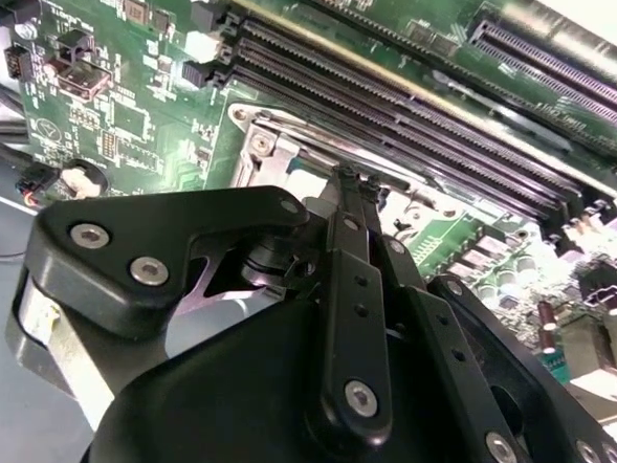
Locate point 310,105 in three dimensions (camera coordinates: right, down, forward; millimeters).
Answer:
(1, -45, 149)

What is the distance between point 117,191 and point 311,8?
0.479ft

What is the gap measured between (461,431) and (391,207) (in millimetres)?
114

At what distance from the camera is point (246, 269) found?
0.109 meters

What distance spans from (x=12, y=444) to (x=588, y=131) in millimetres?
252

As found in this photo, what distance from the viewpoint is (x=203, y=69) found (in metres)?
0.134

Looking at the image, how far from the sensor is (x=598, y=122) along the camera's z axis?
132 millimetres

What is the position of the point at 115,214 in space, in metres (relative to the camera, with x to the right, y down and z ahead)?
(-0.037, -0.003, 0.081)

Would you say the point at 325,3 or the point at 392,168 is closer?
the point at 325,3

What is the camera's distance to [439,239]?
0.185 meters

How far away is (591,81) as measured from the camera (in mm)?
114

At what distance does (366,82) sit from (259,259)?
0.235 ft

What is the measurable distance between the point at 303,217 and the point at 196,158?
3.61 inches

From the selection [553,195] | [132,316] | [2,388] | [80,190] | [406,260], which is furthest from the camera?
[80,190]

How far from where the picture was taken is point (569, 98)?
12.8cm

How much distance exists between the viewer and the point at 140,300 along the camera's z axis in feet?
0.223

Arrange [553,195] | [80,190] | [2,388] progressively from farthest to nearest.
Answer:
[80,190], [2,388], [553,195]

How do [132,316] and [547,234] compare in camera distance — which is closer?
[132,316]

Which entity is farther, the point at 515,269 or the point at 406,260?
the point at 515,269

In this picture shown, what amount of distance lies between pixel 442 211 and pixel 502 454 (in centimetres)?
11.9

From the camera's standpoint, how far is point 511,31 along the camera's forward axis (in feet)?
0.363

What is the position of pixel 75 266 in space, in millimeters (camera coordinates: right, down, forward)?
(-38, 6, 68)

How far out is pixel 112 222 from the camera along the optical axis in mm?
79
